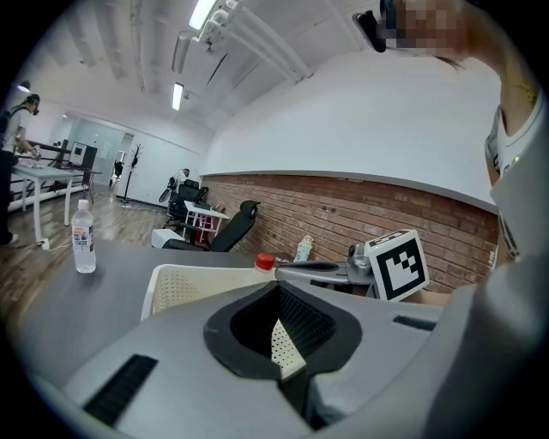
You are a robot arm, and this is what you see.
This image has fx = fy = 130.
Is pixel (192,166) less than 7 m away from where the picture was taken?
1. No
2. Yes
2.
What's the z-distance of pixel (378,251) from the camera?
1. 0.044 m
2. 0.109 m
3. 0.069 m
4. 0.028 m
2.
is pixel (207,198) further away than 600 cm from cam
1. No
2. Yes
1.
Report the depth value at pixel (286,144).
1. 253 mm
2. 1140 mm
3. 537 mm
2.
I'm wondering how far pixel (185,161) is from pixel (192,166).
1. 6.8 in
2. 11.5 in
2.
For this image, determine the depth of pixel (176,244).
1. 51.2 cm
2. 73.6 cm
2.
